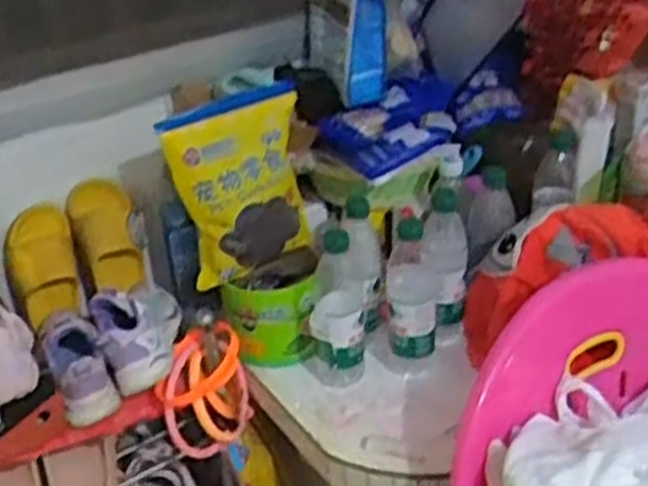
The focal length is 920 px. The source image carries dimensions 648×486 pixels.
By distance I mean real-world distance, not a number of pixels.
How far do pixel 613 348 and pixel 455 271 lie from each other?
8.59 inches

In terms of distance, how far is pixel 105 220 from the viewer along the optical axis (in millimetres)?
1230

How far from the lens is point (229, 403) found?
1232 mm

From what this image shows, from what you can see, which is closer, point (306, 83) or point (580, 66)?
point (306, 83)

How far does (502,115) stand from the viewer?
1.331 meters

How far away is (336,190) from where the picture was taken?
1284 millimetres

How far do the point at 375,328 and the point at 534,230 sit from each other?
0.240m

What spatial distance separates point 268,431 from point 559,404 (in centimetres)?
41.1

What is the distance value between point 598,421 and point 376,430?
0.873ft

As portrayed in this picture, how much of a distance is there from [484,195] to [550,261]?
0.166 metres

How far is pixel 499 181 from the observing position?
3.960 ft

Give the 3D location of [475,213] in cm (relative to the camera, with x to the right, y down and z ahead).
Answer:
(21.0, -4.1, 127.2)

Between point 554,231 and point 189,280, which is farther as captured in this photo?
point 189,280

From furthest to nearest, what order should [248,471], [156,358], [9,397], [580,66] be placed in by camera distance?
[580,66], [248,471], [156,358], [9,397]

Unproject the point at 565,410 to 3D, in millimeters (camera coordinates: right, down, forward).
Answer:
(277, 193, 1054)

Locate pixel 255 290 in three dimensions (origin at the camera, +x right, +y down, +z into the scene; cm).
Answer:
(-9.1, 6.3, 121.1)

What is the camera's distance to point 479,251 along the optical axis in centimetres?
123.4

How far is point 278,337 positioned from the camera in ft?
3.937

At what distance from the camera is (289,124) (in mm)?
1219

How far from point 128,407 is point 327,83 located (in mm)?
505

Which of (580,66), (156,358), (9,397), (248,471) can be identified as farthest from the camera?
(580,66)

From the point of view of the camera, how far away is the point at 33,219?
3.948 ft

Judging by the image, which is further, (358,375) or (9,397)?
(358,375)
